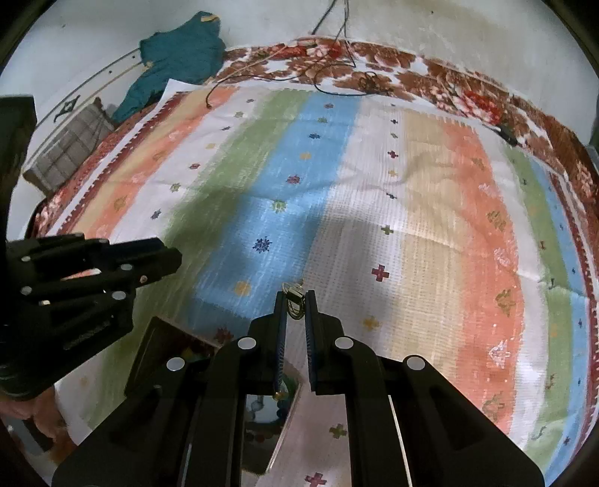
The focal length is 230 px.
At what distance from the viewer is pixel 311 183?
0.314 meters

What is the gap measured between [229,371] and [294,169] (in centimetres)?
31.3

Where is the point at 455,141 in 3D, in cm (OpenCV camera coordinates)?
(32.5, -21.6, 36.3)

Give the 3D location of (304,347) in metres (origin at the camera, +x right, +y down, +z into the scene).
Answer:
(0.006, 0.099, 0.210)

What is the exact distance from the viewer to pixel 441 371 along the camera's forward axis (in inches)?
7.00

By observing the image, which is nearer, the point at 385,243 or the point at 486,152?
the point at 385,243

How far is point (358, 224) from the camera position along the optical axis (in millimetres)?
271

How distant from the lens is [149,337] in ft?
0.513

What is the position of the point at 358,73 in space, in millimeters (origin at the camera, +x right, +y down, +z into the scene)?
(173, -504, 524)

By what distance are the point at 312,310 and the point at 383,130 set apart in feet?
1.319

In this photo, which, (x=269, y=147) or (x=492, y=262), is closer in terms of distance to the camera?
(x=492, y=262)

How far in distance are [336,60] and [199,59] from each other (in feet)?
1.590

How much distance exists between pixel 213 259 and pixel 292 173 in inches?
6.57

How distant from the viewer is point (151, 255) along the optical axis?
0.119 meters

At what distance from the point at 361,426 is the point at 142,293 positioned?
29.1cm

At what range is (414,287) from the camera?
22.8 centimetres

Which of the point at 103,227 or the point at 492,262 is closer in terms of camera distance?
the point at 492,262

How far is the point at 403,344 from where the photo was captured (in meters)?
0.197

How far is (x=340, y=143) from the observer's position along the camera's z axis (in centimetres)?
36.0

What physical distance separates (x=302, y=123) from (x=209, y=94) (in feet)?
1.168

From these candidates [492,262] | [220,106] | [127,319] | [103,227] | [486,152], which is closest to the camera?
[127,319]

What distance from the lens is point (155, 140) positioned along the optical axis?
0.438 meters

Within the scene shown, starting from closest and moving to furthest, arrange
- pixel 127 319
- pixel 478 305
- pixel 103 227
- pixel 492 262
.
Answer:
pixel 127 319
pixel 478 305
pixel 492 262
pixel 103 227
